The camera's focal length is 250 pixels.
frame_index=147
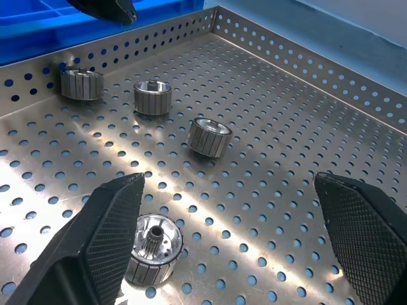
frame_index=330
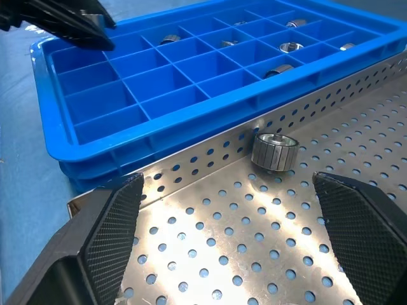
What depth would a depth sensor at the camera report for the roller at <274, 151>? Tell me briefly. The roller at <274, 151> sits about 20.0cm away.
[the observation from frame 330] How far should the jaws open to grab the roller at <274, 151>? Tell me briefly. My estimate is 3.6cm.
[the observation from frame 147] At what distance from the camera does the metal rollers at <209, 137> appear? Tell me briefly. Roughly 22.2cm.
